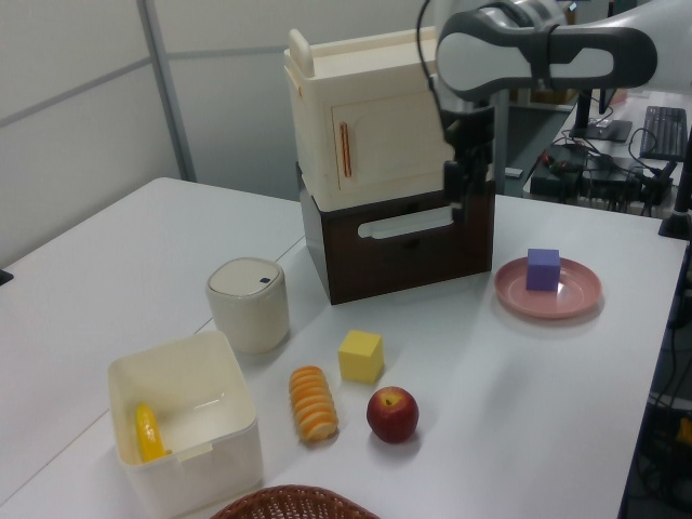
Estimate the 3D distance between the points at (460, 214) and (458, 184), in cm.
6.0
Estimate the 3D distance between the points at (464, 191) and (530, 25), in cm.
26.6
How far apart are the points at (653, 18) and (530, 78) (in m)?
0.132
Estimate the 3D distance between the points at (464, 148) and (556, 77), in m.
0.255
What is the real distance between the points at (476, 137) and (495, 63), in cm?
20.7
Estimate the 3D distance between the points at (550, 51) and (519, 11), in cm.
11.5
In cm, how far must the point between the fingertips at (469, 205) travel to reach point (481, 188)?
4.5
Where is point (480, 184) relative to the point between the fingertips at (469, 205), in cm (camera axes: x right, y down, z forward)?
2.1, -3.6, 2.1
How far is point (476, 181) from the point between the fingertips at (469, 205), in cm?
4.9
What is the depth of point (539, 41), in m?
0.697
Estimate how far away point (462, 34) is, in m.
0.752
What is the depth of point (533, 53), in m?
0.705
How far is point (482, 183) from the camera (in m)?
1.056
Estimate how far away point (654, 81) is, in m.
0.658
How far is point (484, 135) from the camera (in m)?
0.940
